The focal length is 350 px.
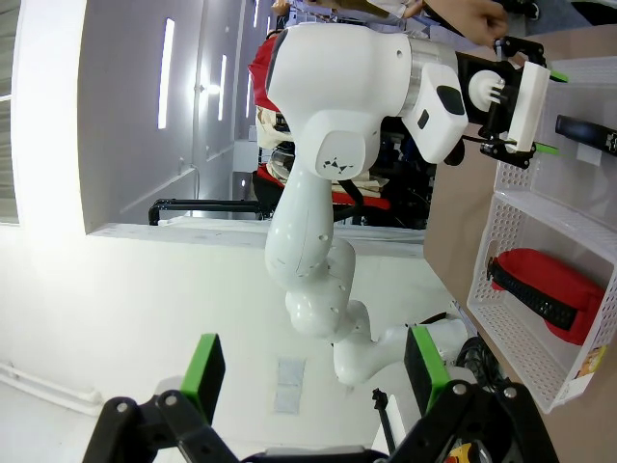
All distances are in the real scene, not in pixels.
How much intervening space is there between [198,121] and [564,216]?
405.2 centimetres

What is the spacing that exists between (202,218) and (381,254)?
1294 mm

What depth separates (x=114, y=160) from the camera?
216.4 cm

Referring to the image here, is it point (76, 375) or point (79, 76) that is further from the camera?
point (76, 375)

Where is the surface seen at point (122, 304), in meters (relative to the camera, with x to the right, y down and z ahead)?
(-1.236, 0.431, 2.029)

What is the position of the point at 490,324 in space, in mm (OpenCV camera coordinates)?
(295, 143, 518)

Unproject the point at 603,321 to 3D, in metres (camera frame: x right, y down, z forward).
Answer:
(0.316, 0.090, 0.276)

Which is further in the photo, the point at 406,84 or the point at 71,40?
the point at 71,40

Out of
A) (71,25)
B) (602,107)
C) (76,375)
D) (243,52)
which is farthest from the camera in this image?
(243,52)

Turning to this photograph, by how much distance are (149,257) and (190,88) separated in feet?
7.744

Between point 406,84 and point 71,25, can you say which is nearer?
point 406,84

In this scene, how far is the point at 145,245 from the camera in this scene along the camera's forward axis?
189.5cm

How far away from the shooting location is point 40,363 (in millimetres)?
2262

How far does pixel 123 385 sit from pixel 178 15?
3.301 metres

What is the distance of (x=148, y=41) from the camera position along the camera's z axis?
7.565 feet

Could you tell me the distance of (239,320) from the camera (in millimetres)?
2079

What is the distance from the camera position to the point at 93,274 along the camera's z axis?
6.438 ft

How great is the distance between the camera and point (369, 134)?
0.326 meters

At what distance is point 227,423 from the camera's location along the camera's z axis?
243.8 cm

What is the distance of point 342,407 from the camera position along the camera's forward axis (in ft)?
7.907

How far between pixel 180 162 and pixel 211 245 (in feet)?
6.582

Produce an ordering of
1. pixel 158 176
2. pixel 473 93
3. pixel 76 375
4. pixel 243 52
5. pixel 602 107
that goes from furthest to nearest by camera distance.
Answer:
pixel 243 52 → pixel 158 176 → pixel 76 375 → pixel 602 107 → pixel 473 93

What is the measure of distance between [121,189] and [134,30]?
3.984 feet
